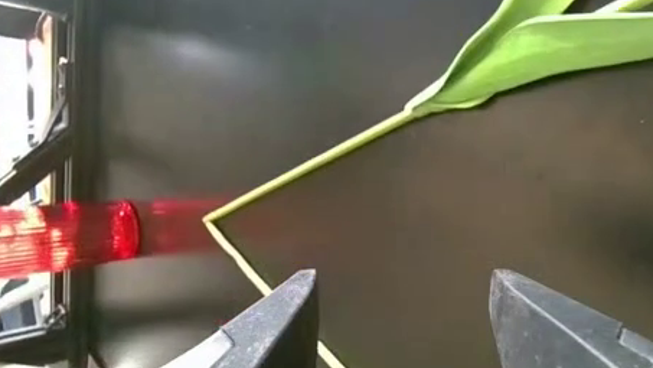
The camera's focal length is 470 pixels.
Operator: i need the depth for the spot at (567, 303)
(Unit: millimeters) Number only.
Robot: 81
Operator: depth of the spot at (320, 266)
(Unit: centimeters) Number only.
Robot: 23.6
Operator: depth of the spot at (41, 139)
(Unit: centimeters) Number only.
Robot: 45.4
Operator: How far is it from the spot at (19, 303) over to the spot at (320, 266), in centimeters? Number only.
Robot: 44.8
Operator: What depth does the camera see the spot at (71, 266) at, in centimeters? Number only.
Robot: 38.1
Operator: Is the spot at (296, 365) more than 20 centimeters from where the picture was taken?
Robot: no
